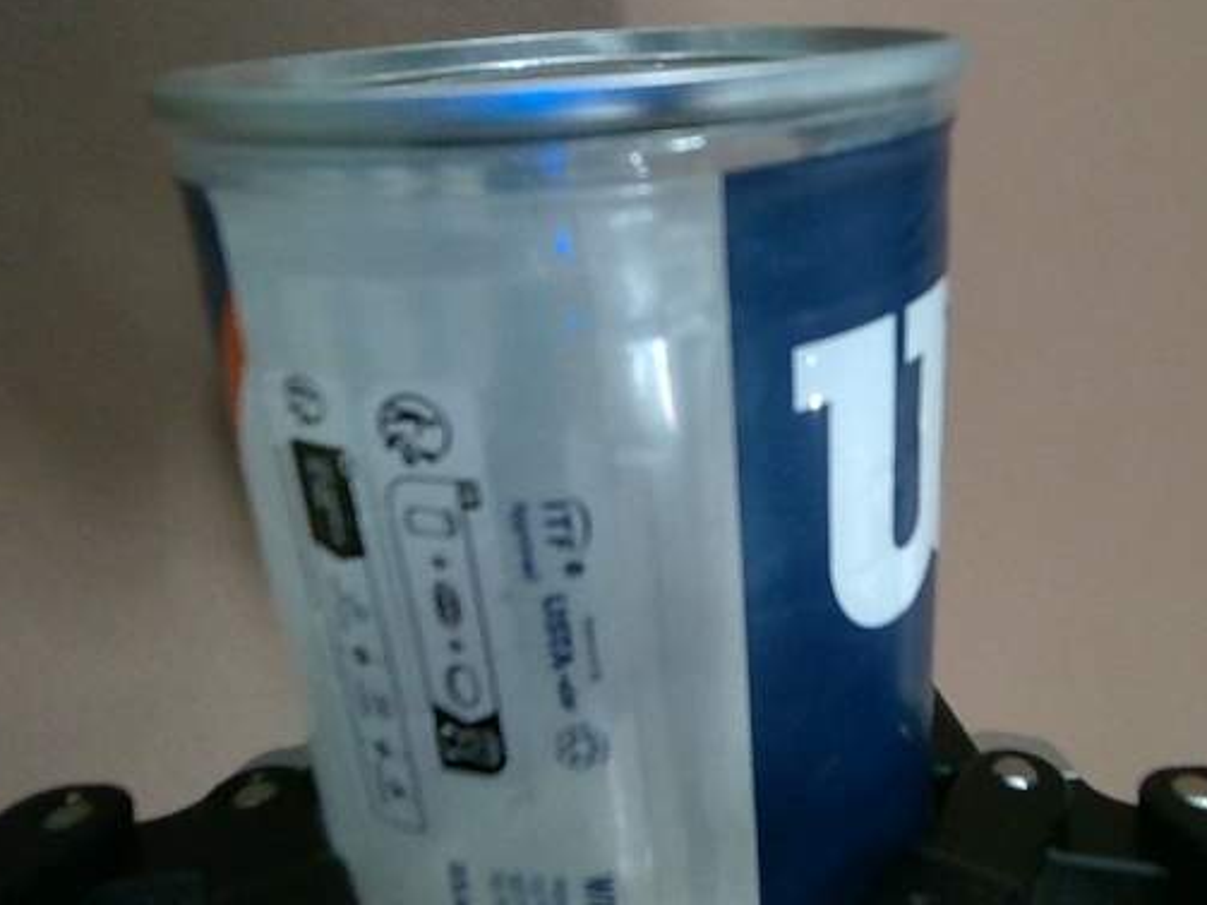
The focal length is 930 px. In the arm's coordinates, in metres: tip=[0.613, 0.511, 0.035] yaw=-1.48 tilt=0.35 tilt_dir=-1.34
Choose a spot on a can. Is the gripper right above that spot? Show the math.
Can: pixel (577, 306)
Going straight down, the gripper lands at: (625, 605)
Gap right in the image ≈ -0.031 m
Gap up in the image ≈ 0.068 m
Image right, in the arm's axes = (cos(yaw), sin(yaw)) = (cos(-1.48), sin(-1.48)) = (0.091, -0.996)
Image up, in the arm's axes = (-sin(yaw), cos(yaw)) = (0.996, 0.091)
Move = gap right * image right + gap up * image up = -0.031 * (0.091, -0.996) + 0.068 * (0.996, 0.091) = (0.065, 0.037) m
Target = tip + move = (0.613, 0.511) + (0.065, 0.037) = (0.678, 0.548) m
Length of the move = sqrt(0.065^2 + 0.037^2) = 0.075 m
Lined up (within 0.02 m)? 0.075 >= 0.02, so no
